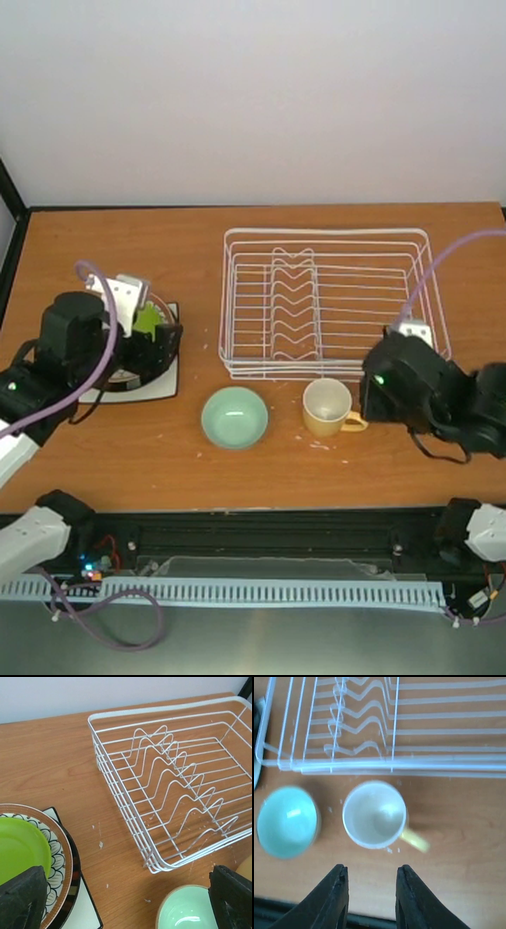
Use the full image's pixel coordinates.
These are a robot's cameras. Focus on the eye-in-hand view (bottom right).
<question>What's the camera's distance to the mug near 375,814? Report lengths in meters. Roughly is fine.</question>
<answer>The mug near 375,814 sits about 0.34 meters away.</answer>
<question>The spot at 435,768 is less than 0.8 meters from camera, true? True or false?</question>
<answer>True.</answer>
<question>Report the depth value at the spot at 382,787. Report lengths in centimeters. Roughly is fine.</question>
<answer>Maybe 26 centimeters.</answer>
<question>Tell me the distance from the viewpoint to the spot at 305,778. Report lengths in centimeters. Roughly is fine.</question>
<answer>Maybe 40 centimeters.</answer>
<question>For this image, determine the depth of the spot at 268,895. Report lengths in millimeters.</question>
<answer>About 374 millimeters from the camera.</answer>
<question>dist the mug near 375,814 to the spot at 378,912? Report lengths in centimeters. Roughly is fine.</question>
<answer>Somewhere around 16 centimeters.</answer>
